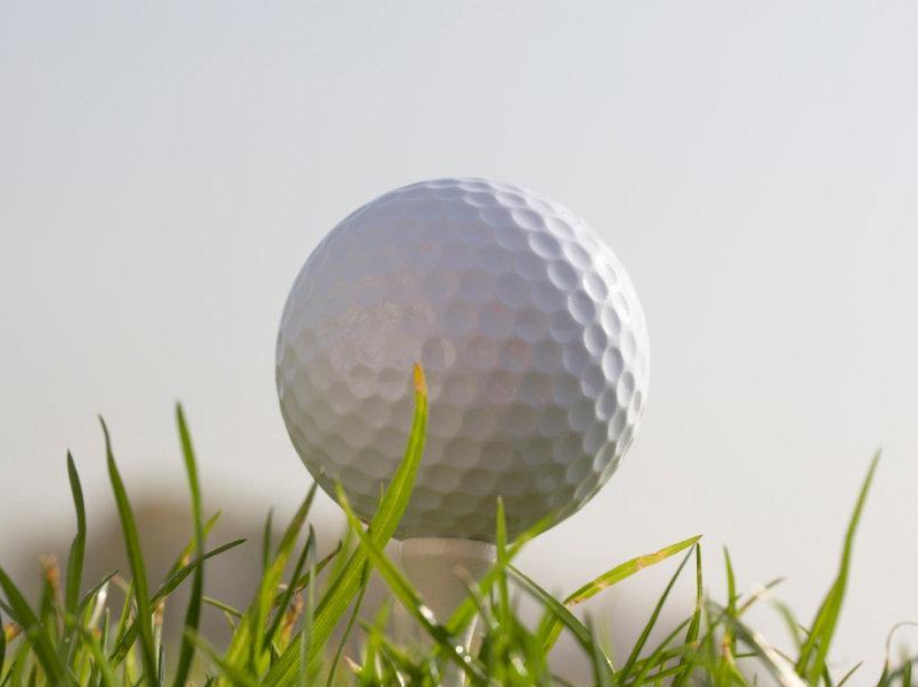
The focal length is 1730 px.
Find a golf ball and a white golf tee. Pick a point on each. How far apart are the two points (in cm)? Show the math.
Golf ball: pixel (473, 348), depth ≈ 20.3 cm
White golf tee: pixel (446, 574), depth ≈ 21.1 cm
Offset in the image plane ≈ 2.8 cm
Depth offset = 21.1 - 20.3 = 0.8 cm
Total distance = √(offset in the image plane² + depth offset²) = √(2.8² + 0.8²) = 2.9 cm
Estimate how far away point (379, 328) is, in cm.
20.4
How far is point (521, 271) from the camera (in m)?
0.21
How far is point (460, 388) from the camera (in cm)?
20.2
